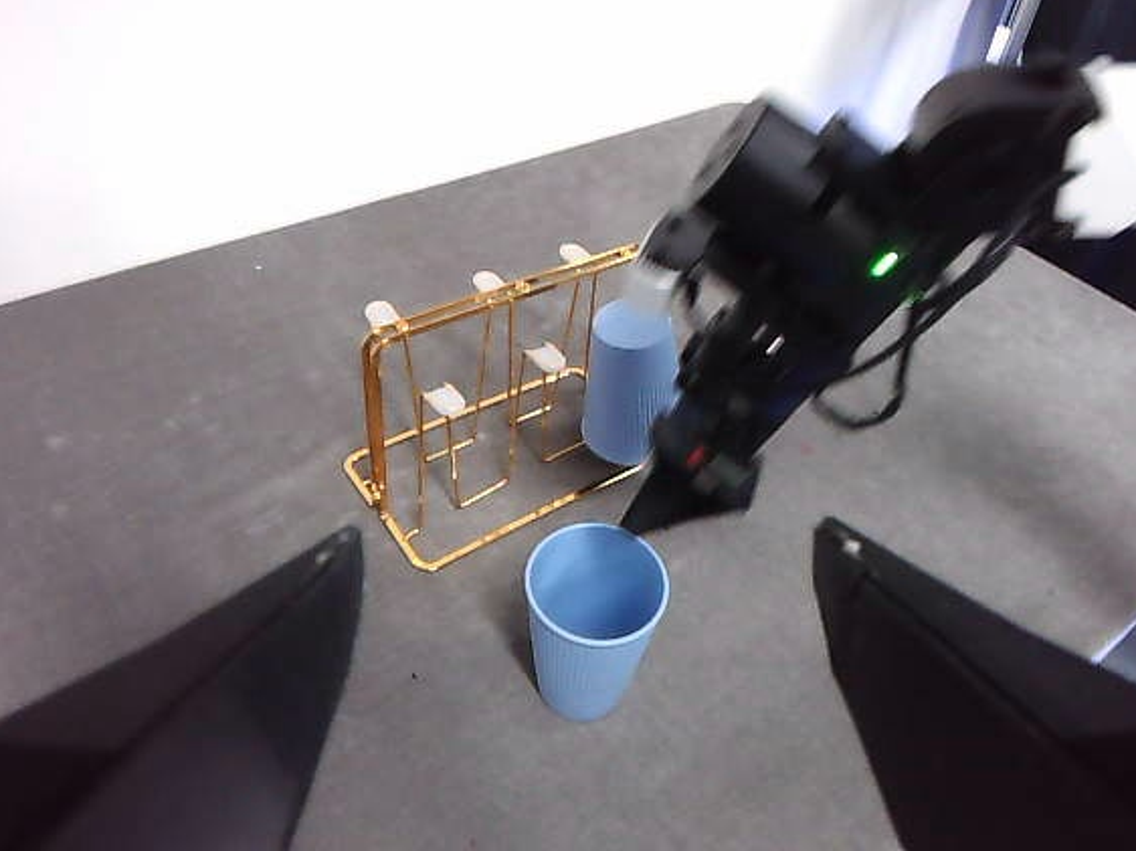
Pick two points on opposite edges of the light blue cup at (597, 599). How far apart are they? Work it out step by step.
True size ≈ 12.2 cm
Edges: (597, 524), (597, 718)
Size in pixels = 718 - 524 = 194 px
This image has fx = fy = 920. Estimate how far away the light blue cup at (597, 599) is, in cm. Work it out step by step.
Distance = focal length × true size / size in pixels = 920 × 12.2 / 194 = 57.9 cm
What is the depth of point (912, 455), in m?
0.774
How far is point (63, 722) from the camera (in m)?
0.080
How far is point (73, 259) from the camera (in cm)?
83.3
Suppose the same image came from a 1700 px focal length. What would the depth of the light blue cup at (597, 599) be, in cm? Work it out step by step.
Distance = focal length × true size / size in pixels = 1700 × 12.2 / 194 = 106.9 cm
